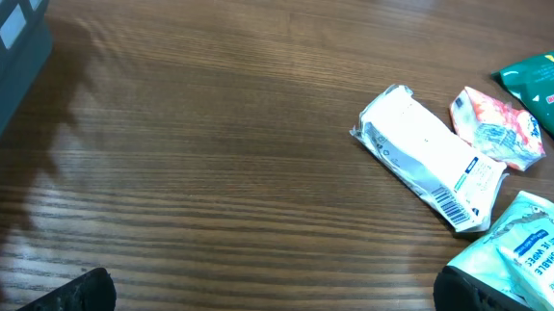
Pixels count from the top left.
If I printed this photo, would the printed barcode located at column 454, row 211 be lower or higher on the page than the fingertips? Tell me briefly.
In the photo, the printed barcode located at column 454, row 211 appears higher than the fingertips.
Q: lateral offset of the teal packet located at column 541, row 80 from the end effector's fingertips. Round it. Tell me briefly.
11 in to the right, approximately.
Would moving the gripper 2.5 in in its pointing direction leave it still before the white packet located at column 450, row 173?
Yep
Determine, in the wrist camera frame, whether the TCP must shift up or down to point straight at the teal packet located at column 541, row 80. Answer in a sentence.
The answer is up.
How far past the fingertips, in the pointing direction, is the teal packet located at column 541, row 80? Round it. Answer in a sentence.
The teal packet located at column 541, row 80 is 11 in ahead.
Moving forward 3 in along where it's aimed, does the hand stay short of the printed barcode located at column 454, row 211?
Yep
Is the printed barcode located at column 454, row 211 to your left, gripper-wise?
Nope
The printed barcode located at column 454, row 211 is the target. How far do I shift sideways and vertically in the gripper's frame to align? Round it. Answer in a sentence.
The gripper should go 5 in to the right and 2 in down.
